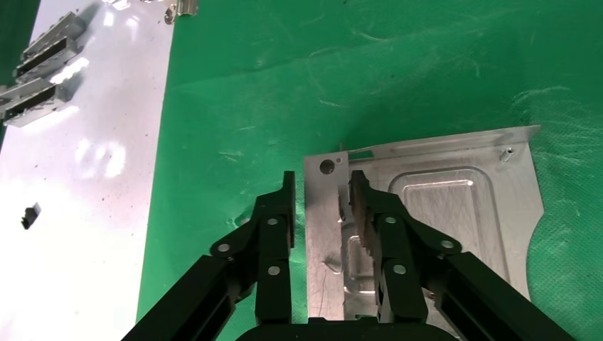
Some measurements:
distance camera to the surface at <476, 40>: 20 centimeters
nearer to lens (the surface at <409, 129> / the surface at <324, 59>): the surface at <409, 129>
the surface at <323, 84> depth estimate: 23 centimeters
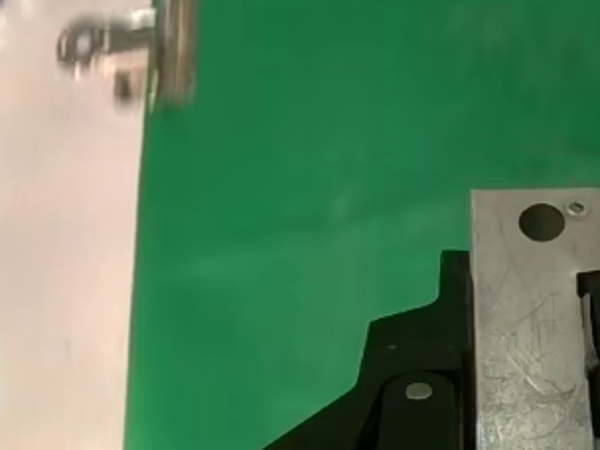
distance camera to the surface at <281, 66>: 35 centimeters
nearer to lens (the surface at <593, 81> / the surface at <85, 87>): the surface at <593, 81>
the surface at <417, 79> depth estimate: 32 centimeters
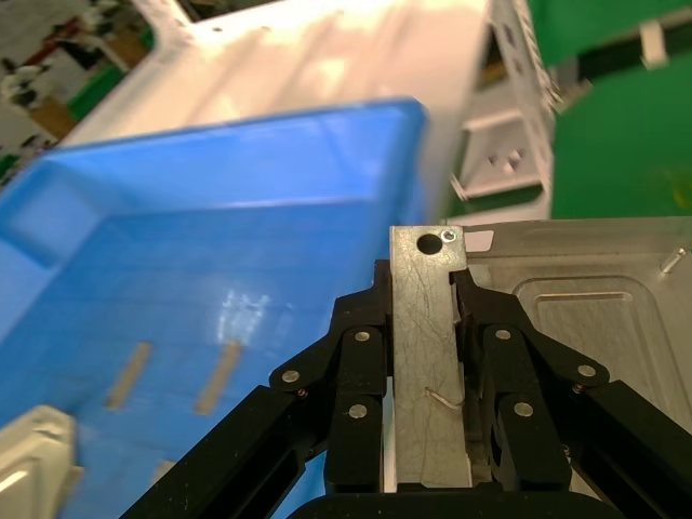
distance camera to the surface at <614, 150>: 61 centimeters
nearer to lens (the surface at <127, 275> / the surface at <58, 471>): the surface at <58, 471>
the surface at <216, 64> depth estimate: 62 centimeters
